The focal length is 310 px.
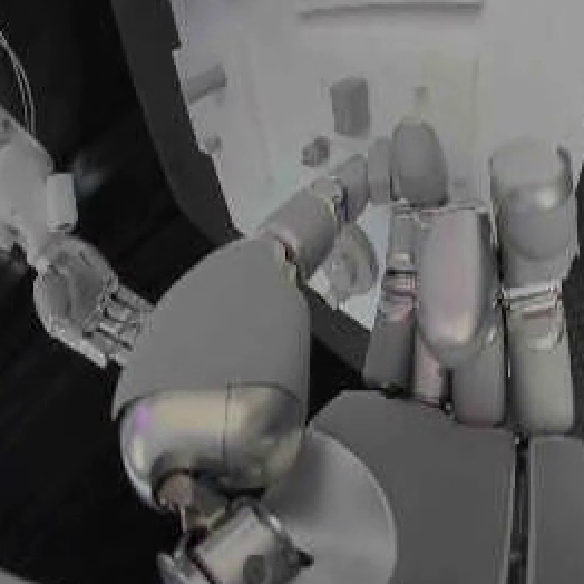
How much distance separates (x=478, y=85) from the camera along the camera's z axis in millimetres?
95

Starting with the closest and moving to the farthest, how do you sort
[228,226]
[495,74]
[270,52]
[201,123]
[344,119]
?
[495,74] < [344,119] < [270,52] < [201,123] < [228,226]

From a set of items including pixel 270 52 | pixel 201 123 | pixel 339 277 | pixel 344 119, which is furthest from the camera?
pixel 201 123

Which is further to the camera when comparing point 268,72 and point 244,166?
point 244,166

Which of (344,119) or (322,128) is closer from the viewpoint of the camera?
(344,119)

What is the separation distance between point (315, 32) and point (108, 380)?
1180mm

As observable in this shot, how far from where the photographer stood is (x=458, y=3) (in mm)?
77

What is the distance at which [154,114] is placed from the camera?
500 millimetres

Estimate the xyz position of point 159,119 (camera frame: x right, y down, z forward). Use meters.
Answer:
(-0.256, -0.240, 0.489)

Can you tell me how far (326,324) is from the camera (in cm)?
37.4

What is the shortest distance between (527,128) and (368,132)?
83 mm

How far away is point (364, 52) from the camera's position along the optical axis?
4.97 inches

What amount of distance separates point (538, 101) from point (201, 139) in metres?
0.325

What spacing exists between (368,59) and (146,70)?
18.20 inches

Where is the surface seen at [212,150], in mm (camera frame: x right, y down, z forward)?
(-87, -115, 296)

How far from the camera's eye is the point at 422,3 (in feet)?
0.303

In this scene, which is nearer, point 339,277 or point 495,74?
point 495,74

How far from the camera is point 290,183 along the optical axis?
24.7cm

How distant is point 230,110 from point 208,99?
0.038m

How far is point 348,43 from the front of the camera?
0.428ft

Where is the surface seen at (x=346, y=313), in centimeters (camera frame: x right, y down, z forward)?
(5.7, 1.8, 31.4)

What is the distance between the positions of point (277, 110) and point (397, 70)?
111mm

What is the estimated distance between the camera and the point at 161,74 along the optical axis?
0.371 m
